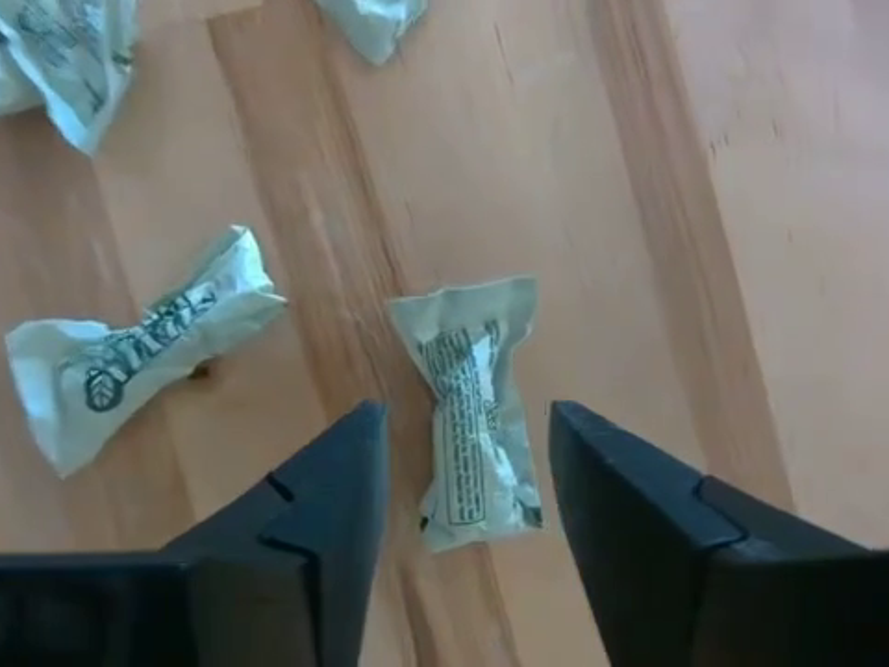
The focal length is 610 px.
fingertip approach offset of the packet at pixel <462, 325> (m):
0.020
